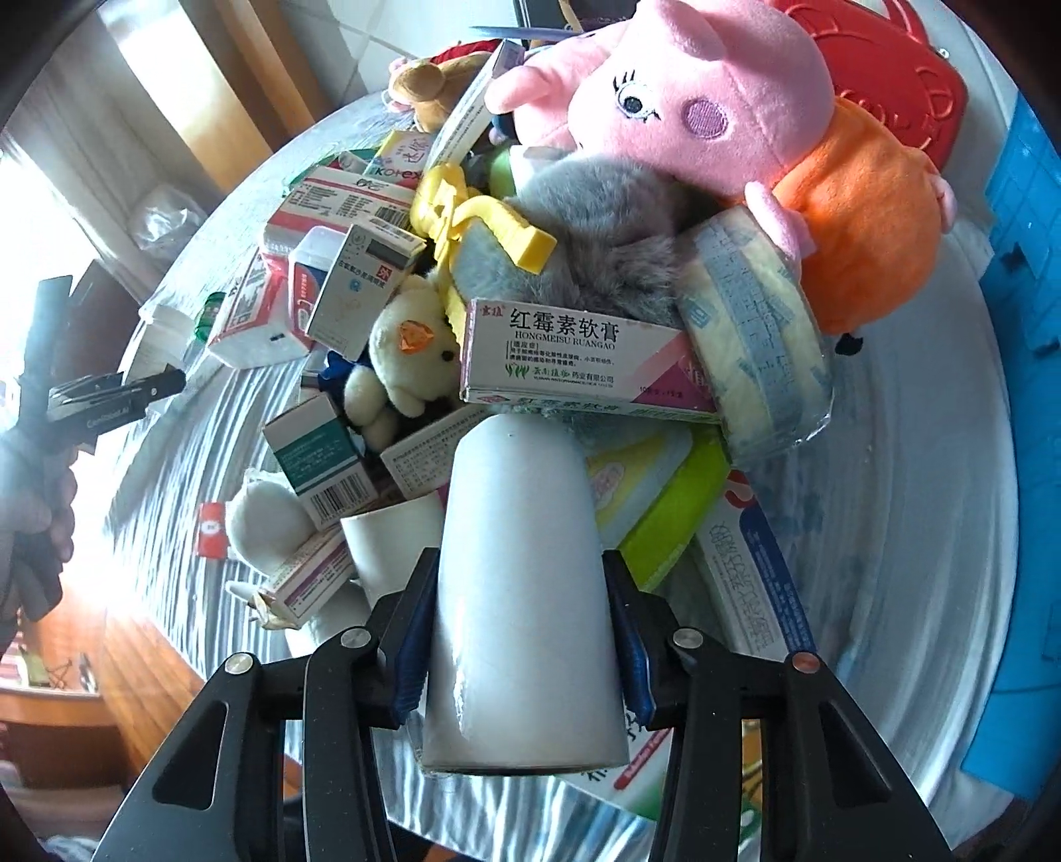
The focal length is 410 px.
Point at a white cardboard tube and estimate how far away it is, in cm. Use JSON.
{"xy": [524, 692], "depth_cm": 7.3}
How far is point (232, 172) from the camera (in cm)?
63.9
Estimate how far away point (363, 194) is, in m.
0.239
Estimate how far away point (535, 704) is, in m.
0.071
